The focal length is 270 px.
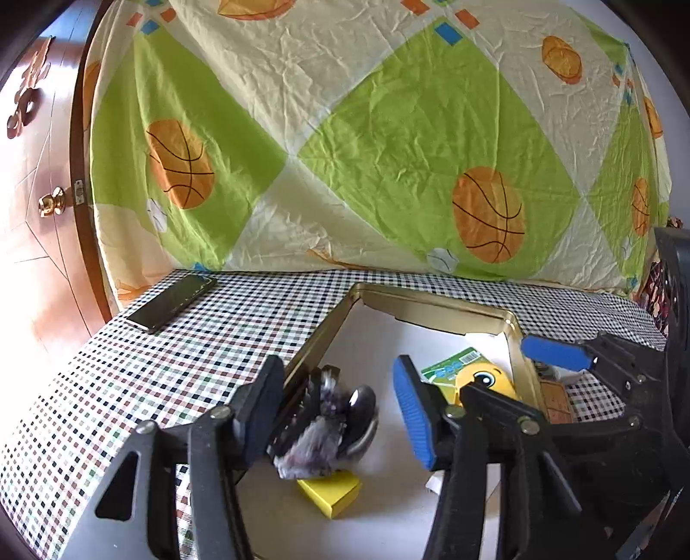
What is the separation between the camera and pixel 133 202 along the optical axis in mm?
369

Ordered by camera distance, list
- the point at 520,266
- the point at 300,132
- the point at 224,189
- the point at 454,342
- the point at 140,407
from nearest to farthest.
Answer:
1. the point at 140,407
2. the point at 454,342
3. the point at 300,132
4. the point at 224,189
5. the point at 520,266

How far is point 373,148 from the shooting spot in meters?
0.326

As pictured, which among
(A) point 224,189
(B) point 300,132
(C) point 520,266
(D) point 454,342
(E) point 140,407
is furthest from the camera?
(C) point 520,266

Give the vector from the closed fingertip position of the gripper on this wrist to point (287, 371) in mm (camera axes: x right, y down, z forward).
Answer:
(-36, 21, 54)

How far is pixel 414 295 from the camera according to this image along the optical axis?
299mm

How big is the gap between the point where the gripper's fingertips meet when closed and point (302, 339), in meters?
0.167

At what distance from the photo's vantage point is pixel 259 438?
0.071m

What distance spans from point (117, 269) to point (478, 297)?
2.226ft

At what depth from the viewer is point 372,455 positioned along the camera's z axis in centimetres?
16.1

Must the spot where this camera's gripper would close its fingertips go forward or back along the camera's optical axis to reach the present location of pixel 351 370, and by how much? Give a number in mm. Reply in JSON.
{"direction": "forward", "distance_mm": 108}

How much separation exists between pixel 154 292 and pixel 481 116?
1.961 feet

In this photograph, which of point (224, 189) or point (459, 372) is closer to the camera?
point (459, 372)

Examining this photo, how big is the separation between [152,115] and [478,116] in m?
0.521

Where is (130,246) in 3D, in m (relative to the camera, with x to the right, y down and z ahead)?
(-0.420, -0.098, 0.408)

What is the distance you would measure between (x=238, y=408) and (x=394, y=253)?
391 millimetres

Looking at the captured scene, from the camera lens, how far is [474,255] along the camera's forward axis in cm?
39.5

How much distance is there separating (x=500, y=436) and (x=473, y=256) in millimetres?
394

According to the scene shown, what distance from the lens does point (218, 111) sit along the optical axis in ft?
1.003

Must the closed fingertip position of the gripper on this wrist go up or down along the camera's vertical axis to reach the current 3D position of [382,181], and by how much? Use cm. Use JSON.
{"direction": "up", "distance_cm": 19.8}

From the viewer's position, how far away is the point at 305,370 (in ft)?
0.702

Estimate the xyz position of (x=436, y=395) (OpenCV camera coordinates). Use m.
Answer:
(0.035, 0.036, 0.084)

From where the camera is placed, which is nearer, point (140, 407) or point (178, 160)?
point (140, 407)

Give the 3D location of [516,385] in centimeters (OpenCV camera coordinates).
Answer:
(16.5, 8.4, 19.1)

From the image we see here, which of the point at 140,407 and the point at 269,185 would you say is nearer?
the point at 140,407

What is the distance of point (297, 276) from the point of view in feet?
1.428

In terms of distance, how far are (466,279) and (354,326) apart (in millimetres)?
279
